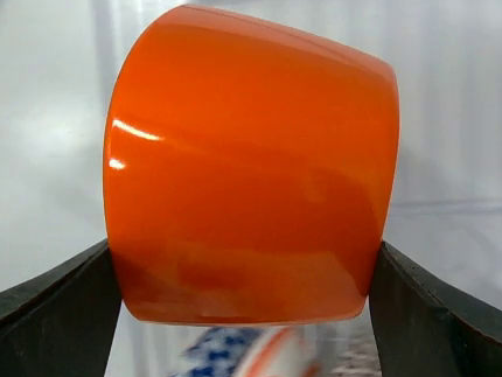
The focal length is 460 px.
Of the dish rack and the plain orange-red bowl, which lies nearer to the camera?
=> That's the plain orange-red bowl.
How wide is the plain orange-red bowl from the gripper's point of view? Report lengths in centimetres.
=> It measures about 7.8cm.
